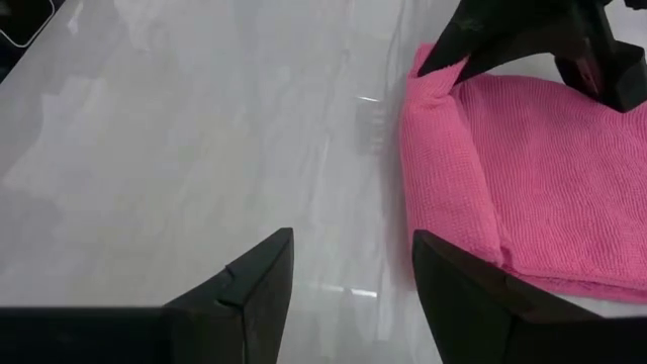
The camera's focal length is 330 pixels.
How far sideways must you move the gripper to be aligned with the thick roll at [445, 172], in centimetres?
5.4 centimetres to the right.
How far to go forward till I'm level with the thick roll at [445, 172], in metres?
Around 0.071 metres.
